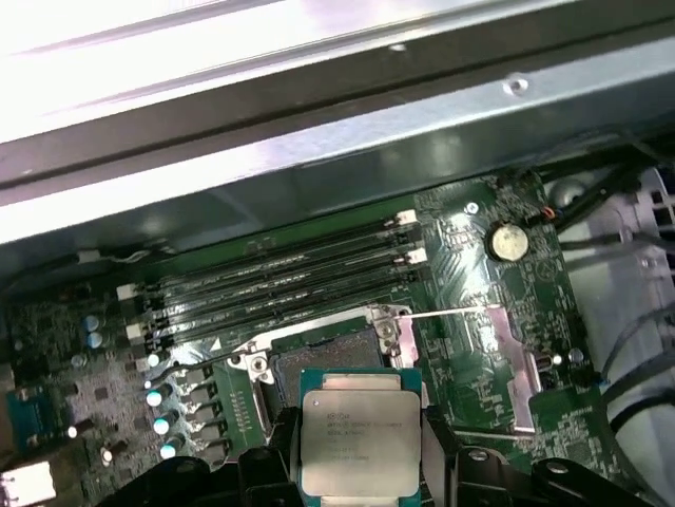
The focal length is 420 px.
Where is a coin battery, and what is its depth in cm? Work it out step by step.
Location: (506, 241)
Edge pixels: (486, 242), (528, 242)
Apparent size = 528 − 486 = 42 px
True size ≈ 2.3 cm
Depth = focal length × true size / apparent size = 420 × 2.3 / 42 = 23.0 cm
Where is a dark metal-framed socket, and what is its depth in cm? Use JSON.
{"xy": [322, 358], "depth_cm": 22.5}
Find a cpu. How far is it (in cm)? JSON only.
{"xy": [353, 433], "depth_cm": 14.9}
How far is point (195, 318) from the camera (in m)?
0.23
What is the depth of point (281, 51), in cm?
25.7
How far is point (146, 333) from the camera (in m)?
0.21
